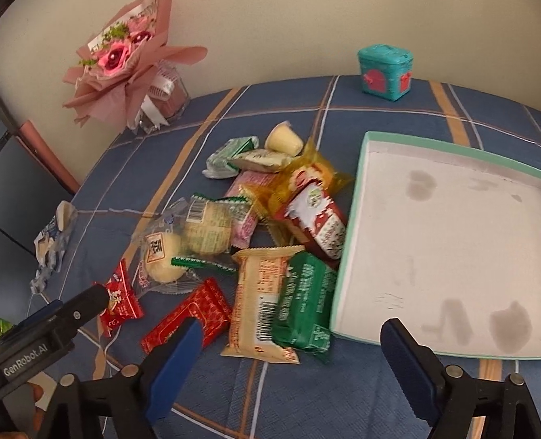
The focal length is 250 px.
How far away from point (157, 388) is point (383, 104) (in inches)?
17.23

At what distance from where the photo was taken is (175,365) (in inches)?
2.95

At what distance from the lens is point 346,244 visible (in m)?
0.198

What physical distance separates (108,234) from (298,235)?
0.334m

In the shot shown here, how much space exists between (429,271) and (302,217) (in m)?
0.126

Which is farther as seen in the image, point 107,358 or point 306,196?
point 107,358

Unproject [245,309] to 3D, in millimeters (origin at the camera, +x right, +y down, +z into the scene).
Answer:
(-21, 71, 188)

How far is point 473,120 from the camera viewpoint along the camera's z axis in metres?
0.276

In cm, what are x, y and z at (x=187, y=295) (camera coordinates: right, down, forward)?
(-9.0, 7.9, 24.6)

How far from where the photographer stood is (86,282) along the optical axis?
1.037 ft

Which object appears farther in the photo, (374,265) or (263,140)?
(263,140)

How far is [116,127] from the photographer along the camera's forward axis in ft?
1.364

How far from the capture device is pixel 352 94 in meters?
0.385

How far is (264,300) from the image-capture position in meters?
0.188

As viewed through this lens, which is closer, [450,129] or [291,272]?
[291,272]

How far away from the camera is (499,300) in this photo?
14.5 centimetres

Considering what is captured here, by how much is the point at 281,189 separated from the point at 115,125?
410mm

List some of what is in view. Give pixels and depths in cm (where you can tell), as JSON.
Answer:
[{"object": "pink flower bouquet", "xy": [124, 59]}, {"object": "small teal box", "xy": [384, 73], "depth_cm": 31.9}, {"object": "green packet", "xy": [306, 301], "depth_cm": 17.2}, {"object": "beige packet", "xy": [261, 301], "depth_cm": 18.8}]
